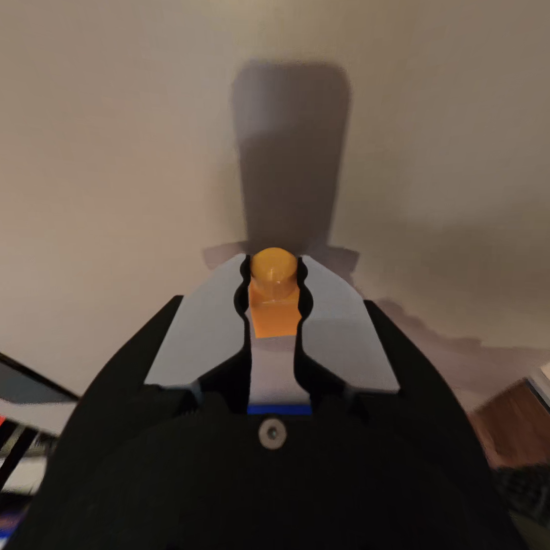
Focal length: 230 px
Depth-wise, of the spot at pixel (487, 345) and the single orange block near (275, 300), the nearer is the single orange block near (275, 300).
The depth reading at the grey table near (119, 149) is 10.5 centimeters.
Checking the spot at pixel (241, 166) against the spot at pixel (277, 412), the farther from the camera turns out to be the spot at pixel (277, 412).
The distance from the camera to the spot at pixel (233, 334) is 7.7 centimeters.
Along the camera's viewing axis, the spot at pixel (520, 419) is 51.0 centimeters out.
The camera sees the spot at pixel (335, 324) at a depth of 8.2 centimeters.
